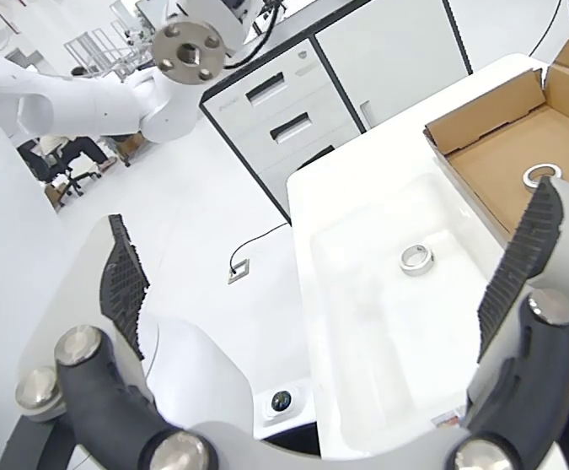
<question>From where this photo was taken, how far away is pixel (55, 457)?
a: 12.4 cm
b: 5.3 cm
c: 8.1 cm
d: 18.9 cm</question>
<answer>c</answer>
<question>Is pixel (209, 235) less than 670 cm from the camera?
a: Yes
b: No</question>
<answer>a</answer>
<question>ok so pixel (40, 290) and pixel (400, 43), which one is further away from the camera in this shot
a: pixel (400, 43)
b: pixel (40, 290)</question>
<answer>a</answer>
<question>Which object lies further away from the lens, pixel (322, 65) or pixel (65, 356)?
a: pixel (65, 356)
b: pixel (322, 65)</question>
<answer>b</answer>
<question>How far from the camera would you say pixel (260, 299) is?
a: 199.6 cm
b: 299.7 cm</question>
<answer>a</answer>
<question>Tell me the distance between pixel (209, 235) and pixel (260, 299).
a: 219.7 cm
b: 330.9 cm
c: 145.9 cm
d: 96.9 cm</question>
<answer>d</answer>
